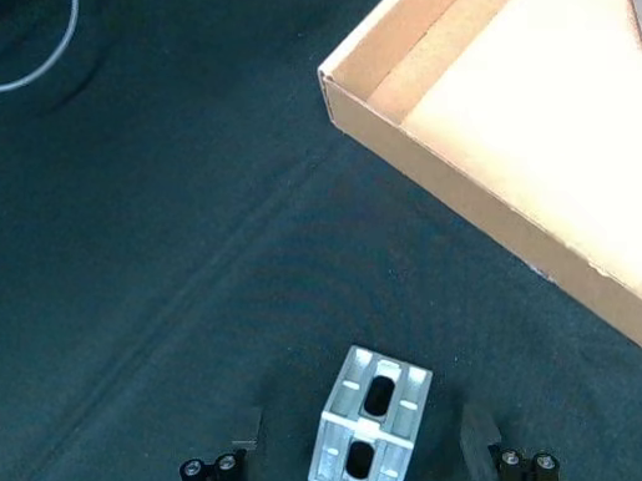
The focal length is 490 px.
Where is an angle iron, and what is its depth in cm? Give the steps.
Position in the image: (372, 439)
Endpoints: (322, 413), (414, 443)
Apparent span = sqrt((414 - 322)**2 + (443 - 413)**2) = 97 px
Real span ~ 3.3 cm
Depth = focal length * real span / apparent span = 490 * 3.3 / 97 = 16.7 cm
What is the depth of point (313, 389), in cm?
20.2
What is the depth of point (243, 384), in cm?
20.6
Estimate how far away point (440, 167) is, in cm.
19.2
